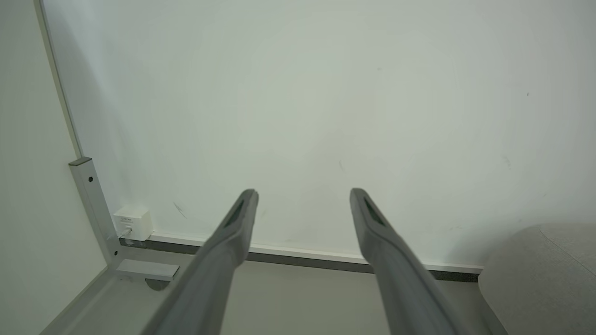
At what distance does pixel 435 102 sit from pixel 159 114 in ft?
2.12

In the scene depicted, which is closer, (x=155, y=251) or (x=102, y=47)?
(x=102, y=47)

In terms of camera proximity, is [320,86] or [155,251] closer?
[320,86]

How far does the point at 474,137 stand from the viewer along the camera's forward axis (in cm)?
53.6

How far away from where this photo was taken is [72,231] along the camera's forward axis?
459 mm

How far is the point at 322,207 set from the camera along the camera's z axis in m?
0.63

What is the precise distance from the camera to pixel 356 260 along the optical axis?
2.255ft

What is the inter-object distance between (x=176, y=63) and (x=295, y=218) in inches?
19.15

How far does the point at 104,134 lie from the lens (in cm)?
57.6

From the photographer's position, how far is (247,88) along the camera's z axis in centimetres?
51.5

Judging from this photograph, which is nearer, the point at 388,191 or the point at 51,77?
the point at 51,77

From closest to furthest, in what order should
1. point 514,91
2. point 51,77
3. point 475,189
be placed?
1. point 51,77
2. point 514,91
3. point 475,189

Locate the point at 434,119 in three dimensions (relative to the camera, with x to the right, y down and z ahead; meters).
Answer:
(0.322, -0.094, 0.523)

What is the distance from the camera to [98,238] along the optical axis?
517mm

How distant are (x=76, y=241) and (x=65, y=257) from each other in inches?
1.34

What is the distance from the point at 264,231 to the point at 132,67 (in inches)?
20.99

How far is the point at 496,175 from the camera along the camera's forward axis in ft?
1.88

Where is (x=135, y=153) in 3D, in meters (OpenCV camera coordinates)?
(-0.420, -0.019, 0.592)

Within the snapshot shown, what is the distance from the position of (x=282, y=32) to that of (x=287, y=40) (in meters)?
0.02

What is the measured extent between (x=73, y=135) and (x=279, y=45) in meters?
0.46

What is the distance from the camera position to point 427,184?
1.934 ft

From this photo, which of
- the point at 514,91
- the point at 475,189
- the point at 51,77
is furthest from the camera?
the point at 475,189

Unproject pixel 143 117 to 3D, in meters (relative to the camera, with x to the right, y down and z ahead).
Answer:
(-0.374, -0.105, 0.554)
